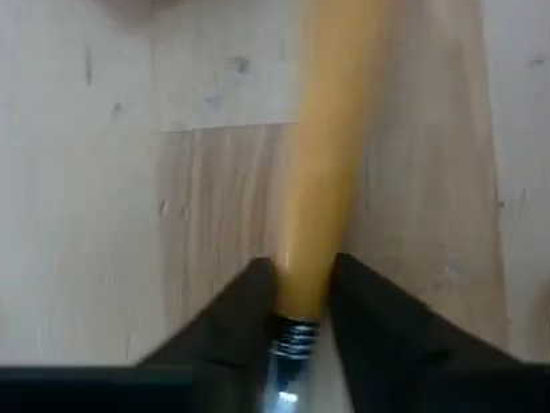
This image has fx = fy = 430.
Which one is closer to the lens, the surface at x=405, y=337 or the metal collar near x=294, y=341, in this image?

the surface at x=405, y=337

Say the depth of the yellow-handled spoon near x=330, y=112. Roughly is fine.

about 0.10 meters

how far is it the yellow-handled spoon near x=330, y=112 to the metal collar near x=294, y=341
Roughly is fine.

about 0.05 meters

